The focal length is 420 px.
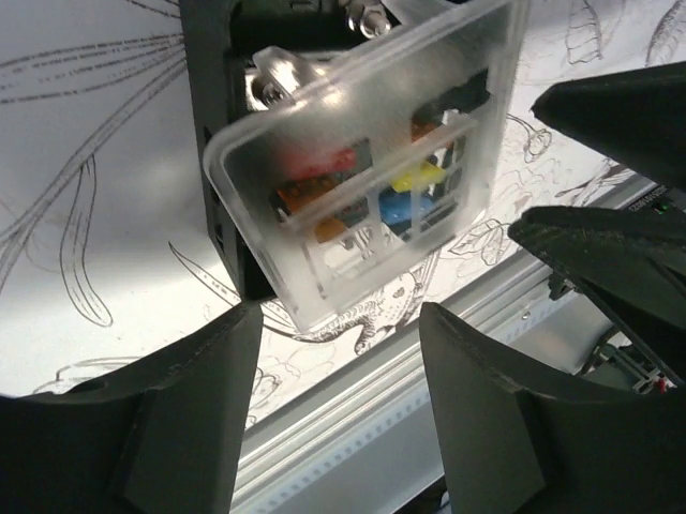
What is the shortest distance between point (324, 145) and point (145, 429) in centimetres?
6.5

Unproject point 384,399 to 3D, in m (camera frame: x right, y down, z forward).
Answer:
(0.033, 0.116, 0.344)

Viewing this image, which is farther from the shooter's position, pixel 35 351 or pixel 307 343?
pixel 307 343

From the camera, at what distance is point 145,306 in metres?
0.154

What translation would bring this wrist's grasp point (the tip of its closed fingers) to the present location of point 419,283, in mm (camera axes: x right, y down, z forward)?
(52, -3, 104)

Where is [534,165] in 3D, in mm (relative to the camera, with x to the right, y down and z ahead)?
(108, -53, 235)

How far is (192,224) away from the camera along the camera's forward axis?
141mm

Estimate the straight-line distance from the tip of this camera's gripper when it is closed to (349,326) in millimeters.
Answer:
96

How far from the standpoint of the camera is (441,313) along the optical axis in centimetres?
12.5

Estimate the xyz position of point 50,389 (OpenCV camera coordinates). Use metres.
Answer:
(-0.109, 0.049, 0.155)

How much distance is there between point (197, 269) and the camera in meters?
0.155

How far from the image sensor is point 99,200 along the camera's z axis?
11.9 cm

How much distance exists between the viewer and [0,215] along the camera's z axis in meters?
0.109

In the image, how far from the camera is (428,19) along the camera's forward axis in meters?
0.088

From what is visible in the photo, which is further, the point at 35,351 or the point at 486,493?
the point at 35,351

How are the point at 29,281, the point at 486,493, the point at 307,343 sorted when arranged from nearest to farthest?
the point at 486,493 < the point at 29,281 < the point at 307,343

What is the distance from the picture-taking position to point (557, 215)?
0.117 metres

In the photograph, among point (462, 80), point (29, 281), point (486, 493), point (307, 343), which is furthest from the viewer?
point (307, 343)

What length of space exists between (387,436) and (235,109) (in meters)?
0.382

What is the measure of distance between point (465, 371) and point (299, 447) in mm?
258

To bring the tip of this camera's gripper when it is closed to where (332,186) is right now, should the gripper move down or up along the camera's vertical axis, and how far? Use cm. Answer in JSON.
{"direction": "up", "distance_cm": 3.5}

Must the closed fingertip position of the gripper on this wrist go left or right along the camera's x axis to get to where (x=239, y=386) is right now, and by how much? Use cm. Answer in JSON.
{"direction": "left", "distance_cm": 2.4}

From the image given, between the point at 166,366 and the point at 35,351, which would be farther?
the point at 35,351

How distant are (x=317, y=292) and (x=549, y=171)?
0.190 m

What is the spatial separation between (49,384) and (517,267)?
29.3cm

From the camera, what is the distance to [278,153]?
0.289ft

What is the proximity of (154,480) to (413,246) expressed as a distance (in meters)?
0.099
